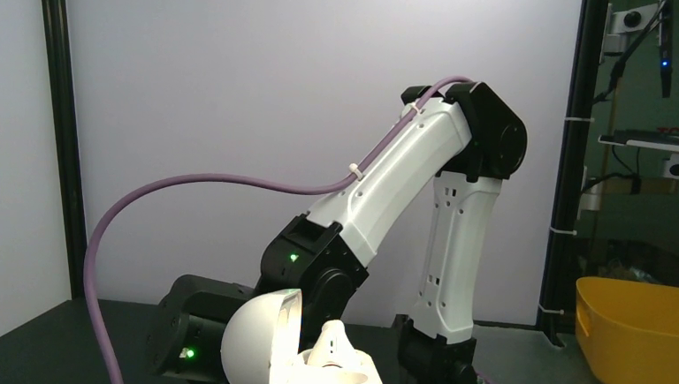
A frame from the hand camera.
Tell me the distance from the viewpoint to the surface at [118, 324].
72.7 cm

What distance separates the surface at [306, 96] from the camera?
75.7 cm

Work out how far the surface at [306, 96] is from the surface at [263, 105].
8.8 cm

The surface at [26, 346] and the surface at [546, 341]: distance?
93.8 cm

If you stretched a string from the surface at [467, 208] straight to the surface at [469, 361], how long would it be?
18.7 cm

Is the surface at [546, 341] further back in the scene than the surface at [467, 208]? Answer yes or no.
yes

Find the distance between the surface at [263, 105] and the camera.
76.8 cm

